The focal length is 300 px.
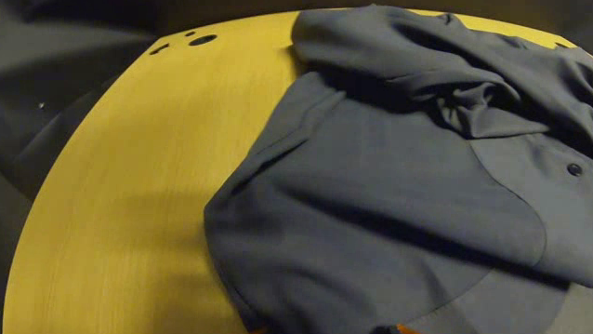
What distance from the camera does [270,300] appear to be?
14.0cm

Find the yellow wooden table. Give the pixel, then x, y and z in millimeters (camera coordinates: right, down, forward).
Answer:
[127, 225], at (-131, 45, 199)

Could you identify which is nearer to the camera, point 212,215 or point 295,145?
point 212,215

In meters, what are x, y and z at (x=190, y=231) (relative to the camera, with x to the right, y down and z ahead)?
(-0.073, 0.046, 0.188)

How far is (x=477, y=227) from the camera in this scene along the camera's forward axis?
0.463ft

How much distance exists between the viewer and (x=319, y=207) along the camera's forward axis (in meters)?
0.177

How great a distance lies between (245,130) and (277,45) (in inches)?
9.20

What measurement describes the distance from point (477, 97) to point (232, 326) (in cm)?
25.0

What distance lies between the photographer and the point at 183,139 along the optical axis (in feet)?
0.875

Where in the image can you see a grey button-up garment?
(388,207)

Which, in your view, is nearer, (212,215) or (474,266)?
(474,266)

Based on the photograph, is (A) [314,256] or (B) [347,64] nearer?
(A) [314,256]

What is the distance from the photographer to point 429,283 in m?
0.134

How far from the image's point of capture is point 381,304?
129mm

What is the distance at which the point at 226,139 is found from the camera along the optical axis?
255mm

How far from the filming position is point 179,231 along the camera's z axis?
0.619ft

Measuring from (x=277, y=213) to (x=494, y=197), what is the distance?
0.139 metres

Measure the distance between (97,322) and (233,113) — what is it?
0.773ft

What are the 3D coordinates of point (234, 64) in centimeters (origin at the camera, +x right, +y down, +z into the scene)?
(-8.6, -16.0, 38.0)
